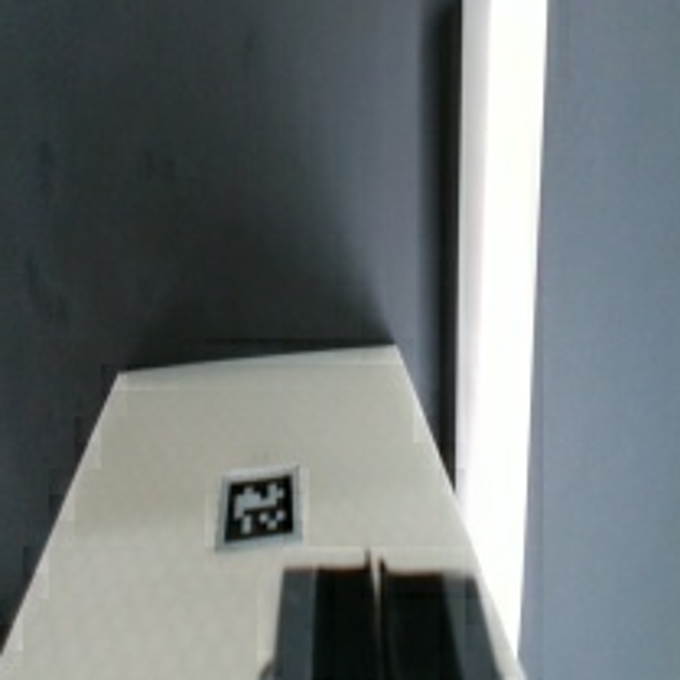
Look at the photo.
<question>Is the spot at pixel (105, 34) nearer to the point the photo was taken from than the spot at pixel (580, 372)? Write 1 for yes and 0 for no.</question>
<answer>1</answer>
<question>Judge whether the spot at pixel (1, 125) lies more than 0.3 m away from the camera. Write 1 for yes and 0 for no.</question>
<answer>0</answer>
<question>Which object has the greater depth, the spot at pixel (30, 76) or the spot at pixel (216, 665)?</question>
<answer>spot at pixel (30, 76)</answer>
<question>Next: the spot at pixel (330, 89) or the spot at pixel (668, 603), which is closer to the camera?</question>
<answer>spot at pixel (330, 89)</answer>
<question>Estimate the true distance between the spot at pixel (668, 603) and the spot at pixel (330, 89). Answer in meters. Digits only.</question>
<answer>0.239</answer>
